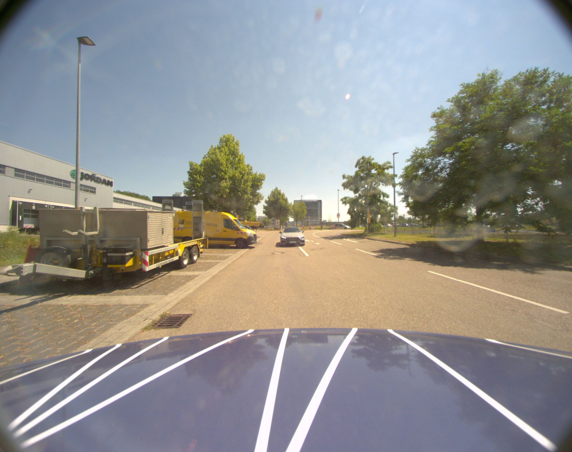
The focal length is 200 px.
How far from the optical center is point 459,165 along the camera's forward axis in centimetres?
870

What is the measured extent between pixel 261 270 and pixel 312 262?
94.2 inches

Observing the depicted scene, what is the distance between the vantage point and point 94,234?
4.92 m

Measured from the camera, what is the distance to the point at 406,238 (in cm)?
1575

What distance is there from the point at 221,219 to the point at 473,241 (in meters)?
15.2

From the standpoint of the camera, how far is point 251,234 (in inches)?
564

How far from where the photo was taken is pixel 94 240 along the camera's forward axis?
4.92 m

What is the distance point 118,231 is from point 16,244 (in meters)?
8.67

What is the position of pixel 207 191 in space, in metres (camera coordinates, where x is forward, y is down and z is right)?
(14.87, -2.72, -5.87)

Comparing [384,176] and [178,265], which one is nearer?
[178,265]

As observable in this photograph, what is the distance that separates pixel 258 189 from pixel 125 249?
41.8 feet

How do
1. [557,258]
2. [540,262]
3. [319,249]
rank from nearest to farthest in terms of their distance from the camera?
[540,262]
[557,258]
[319,249]

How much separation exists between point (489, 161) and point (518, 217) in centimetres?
265

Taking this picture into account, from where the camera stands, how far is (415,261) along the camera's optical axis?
8.27 m

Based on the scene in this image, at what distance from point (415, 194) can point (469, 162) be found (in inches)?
115

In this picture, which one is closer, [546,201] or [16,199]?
[546,201]

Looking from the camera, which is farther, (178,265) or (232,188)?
(232,188)

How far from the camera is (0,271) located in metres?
6.61

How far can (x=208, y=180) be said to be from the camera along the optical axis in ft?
48.4

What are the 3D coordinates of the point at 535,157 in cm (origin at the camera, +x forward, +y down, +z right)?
(740, -258, 913)

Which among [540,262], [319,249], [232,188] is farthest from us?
[232,188]

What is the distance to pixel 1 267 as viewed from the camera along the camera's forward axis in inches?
272

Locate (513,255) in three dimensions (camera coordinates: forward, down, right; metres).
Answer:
(7.89, 1.06, 8.88)
